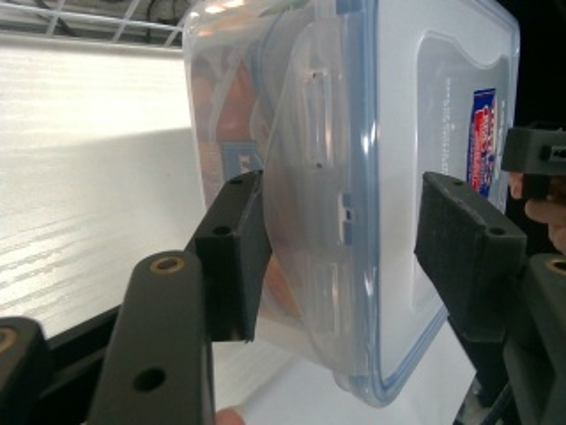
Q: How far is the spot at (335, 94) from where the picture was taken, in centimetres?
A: Roughly 9.9 cm from the viewpoint.
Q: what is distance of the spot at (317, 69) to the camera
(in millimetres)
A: The spot at (317, 69) sits about 100 mm away.
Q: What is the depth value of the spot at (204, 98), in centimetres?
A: 14.6 cm or so.
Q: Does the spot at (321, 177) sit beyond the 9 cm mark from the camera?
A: Yep.
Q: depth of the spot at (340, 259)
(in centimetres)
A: I'd say 11.7 cm.
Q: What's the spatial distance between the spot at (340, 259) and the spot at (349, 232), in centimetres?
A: 1.0 cm
